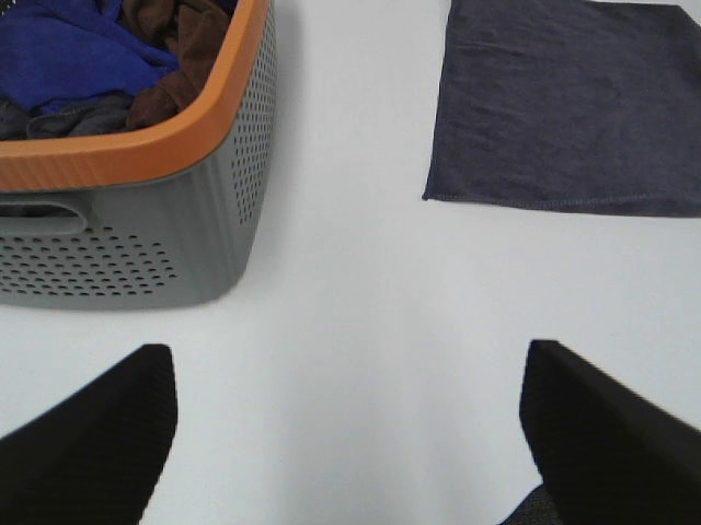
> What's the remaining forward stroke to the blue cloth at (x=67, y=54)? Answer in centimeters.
36.7 centimeters
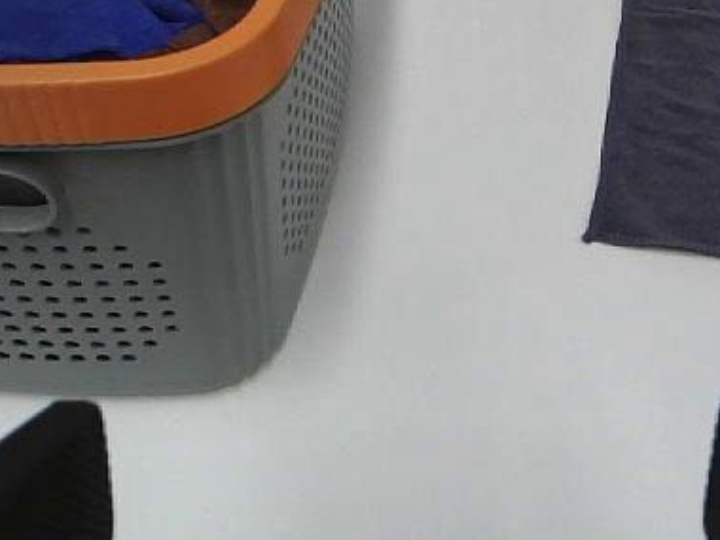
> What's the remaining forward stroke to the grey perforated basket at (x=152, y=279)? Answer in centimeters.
21.4 centimeters
